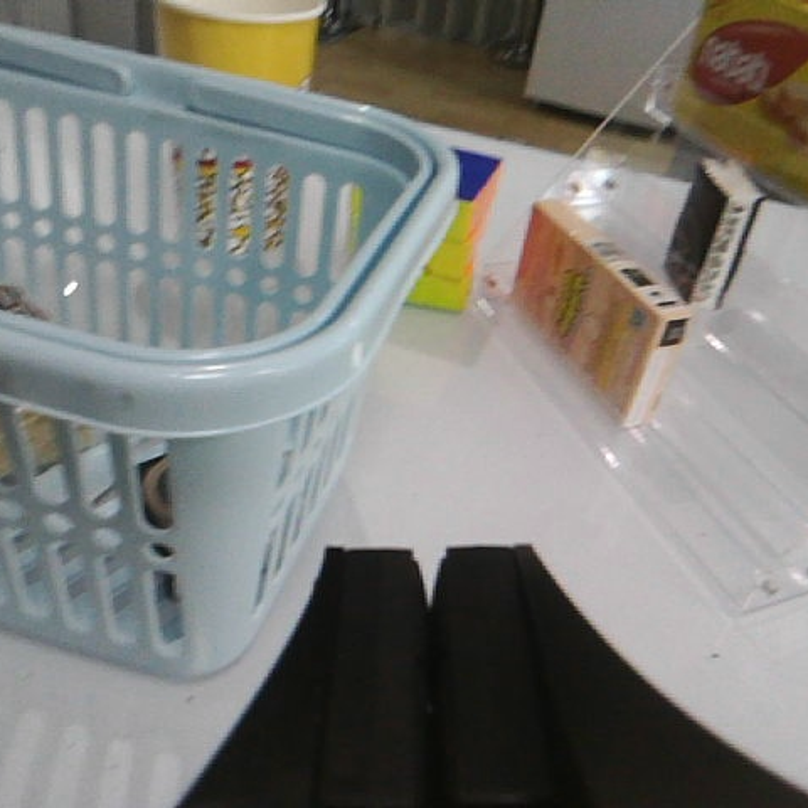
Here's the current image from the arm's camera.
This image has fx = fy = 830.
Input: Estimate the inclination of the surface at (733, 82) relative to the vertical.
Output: about 1°
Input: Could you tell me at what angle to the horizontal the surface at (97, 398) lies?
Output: about 83°
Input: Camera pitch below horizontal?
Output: about 38°
